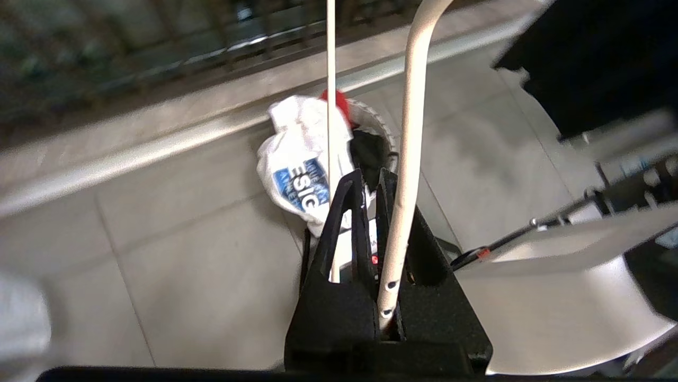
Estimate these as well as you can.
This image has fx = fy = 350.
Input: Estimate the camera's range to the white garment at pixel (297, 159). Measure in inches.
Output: around 39.2 in
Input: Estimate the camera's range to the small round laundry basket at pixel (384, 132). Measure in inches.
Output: around 43.5 in
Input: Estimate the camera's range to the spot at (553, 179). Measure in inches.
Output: around 61.5 in
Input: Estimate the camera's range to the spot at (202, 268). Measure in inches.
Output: around 50.0 in
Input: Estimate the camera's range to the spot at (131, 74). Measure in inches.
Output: around 37.0 in
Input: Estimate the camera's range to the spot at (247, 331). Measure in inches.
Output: around 49.7 in
